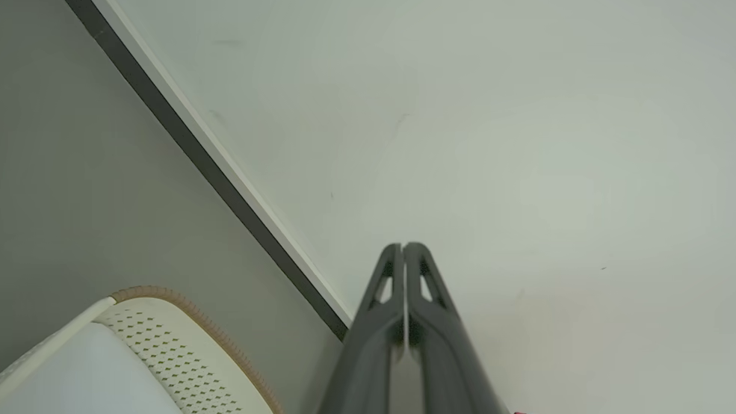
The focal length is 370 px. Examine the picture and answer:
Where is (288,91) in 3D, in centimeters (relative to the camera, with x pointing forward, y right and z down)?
(57.7, -12.1, -17.7)

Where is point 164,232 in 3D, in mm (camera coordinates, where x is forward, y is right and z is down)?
(582, -315, 39)

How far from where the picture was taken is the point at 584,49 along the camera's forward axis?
47.1cm

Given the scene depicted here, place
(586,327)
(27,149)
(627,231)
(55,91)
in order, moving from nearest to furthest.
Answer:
(27,149) < (55,91) < (627,231) < (586,327)

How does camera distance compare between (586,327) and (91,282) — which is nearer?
(91,282)

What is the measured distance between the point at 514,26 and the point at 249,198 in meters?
0.512

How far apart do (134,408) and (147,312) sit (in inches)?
4.68

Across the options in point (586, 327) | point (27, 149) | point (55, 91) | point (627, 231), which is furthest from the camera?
point (586, 327)

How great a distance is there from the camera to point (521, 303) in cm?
71.8

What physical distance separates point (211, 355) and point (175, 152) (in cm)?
37.6

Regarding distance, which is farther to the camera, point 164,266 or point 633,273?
point 633,273

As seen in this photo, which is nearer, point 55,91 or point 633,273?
point 55,91

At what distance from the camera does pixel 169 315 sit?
40.2 centimetres

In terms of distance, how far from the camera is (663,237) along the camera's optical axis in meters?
0.584

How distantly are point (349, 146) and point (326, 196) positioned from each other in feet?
0.360

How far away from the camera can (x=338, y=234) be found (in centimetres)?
70.7

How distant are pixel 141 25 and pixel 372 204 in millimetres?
444

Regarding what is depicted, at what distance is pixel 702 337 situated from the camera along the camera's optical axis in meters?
0.680

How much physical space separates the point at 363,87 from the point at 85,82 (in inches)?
15.90

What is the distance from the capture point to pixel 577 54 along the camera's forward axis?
1.559ft

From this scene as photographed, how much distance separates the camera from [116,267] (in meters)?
0.503

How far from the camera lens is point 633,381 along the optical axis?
2.577ft

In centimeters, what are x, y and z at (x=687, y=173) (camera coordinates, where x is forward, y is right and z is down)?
(52.2, 49.6, -5.3)
